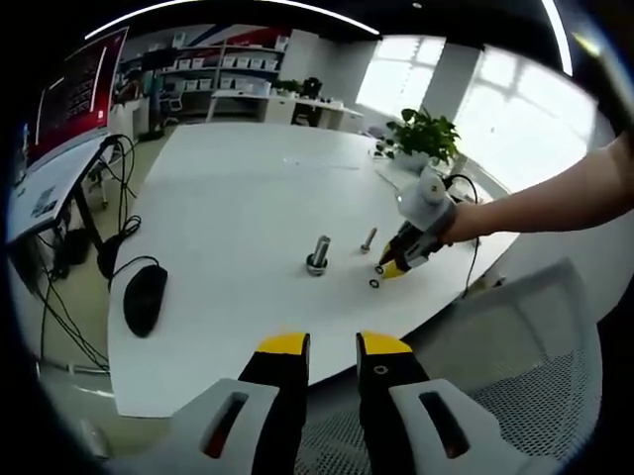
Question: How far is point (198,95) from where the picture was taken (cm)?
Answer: Somewhere near 342cm.

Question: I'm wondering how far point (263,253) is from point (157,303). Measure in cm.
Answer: They're about 20cm apart.

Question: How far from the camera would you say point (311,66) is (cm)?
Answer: Its depth is about 392cm.

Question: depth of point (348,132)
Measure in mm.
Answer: It's 3241mm away.

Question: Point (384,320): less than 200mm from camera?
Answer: No.

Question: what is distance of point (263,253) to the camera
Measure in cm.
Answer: Around 35cm.

